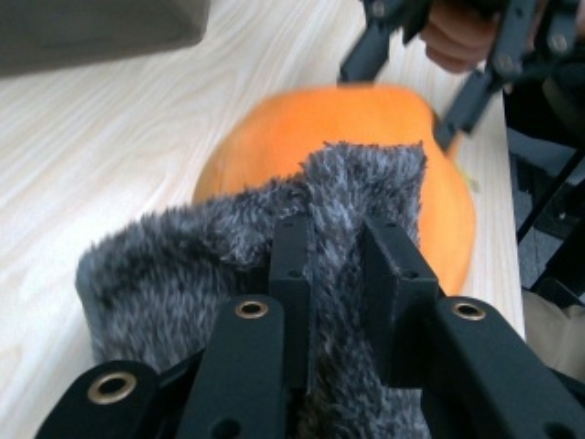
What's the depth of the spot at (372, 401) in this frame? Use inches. 3.3 in
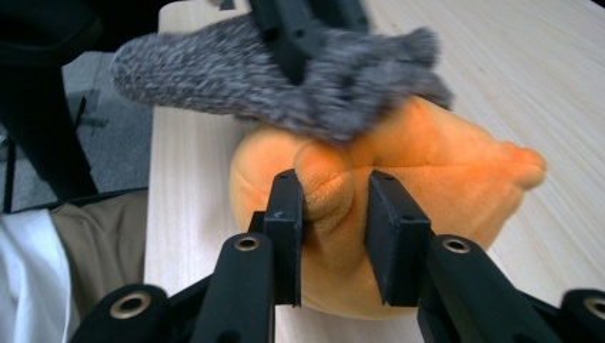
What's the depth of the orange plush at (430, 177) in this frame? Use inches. 3.8 in
